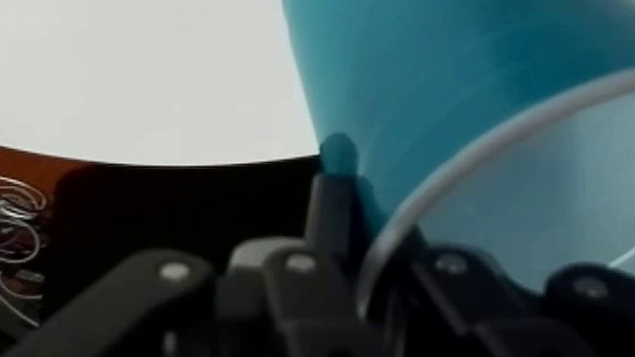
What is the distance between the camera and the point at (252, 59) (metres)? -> 0.420 meters
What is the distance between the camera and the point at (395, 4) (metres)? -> 0.179 meters
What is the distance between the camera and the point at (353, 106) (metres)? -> 0.173 meters
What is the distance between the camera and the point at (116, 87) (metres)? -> 0.425 meters
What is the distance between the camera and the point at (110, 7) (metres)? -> 0.384 meters
